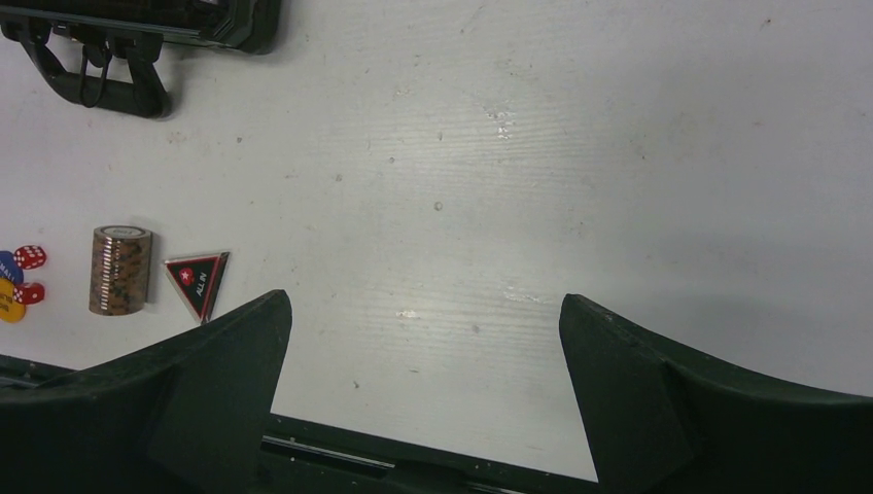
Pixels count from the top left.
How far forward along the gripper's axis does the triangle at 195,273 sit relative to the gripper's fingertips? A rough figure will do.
14 centimeters more.

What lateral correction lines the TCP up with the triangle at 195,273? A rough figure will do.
19 centimeters to the left, approximately.

